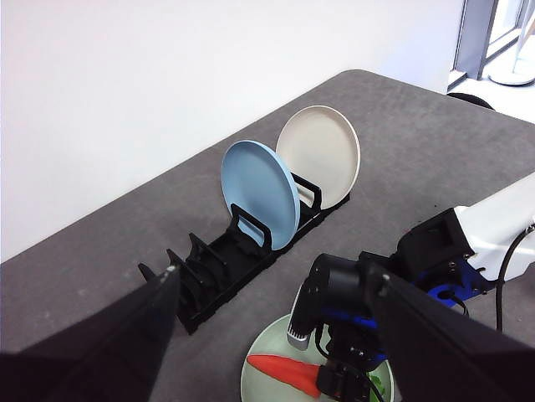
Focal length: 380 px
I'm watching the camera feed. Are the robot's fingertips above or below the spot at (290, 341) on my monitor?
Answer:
The robot's fingertips appear above the spot at (290, 341) in the photo.
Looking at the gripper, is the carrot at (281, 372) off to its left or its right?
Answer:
Easy: right.
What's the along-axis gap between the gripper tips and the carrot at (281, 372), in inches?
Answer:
11.4 inches from the fingertips.
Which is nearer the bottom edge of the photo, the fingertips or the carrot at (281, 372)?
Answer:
The carrot at (281, 372) is nearer the bottom of the photo than the fingertips.
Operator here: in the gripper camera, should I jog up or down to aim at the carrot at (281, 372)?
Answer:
Move the hand down.
